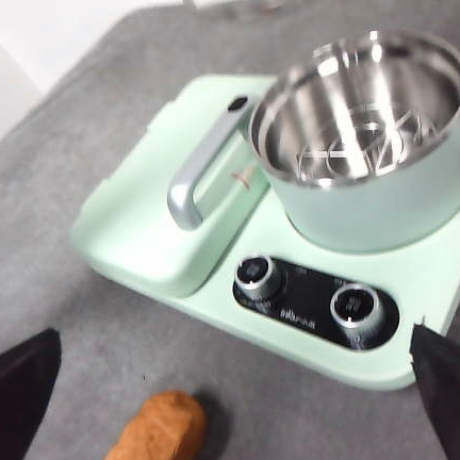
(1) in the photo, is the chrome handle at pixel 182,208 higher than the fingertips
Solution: yes
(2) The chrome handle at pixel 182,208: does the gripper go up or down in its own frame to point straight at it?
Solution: down
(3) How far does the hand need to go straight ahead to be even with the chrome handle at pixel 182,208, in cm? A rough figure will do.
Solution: 27
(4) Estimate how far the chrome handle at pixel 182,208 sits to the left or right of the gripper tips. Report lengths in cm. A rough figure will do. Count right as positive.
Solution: -4
